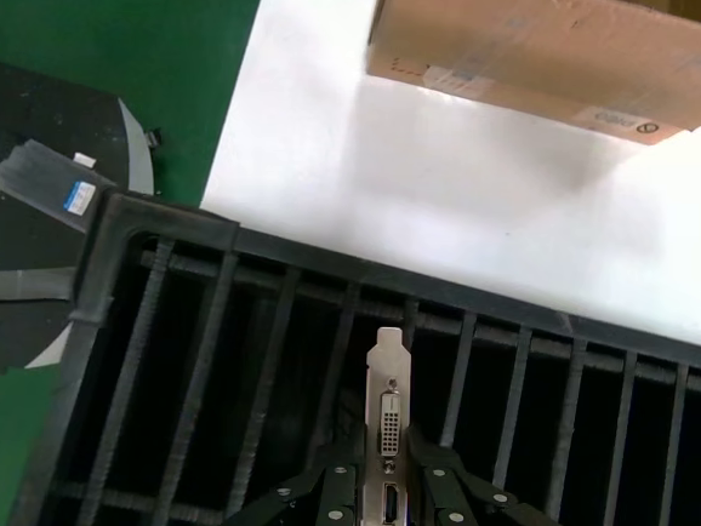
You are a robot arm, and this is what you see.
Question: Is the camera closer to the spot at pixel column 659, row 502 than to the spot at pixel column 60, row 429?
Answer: No.

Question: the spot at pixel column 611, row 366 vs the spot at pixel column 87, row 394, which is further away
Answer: spot at pixel column 611, row 366

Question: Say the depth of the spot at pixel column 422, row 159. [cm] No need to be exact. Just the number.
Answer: 44

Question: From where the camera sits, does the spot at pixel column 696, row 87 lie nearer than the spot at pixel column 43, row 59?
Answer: Yes.

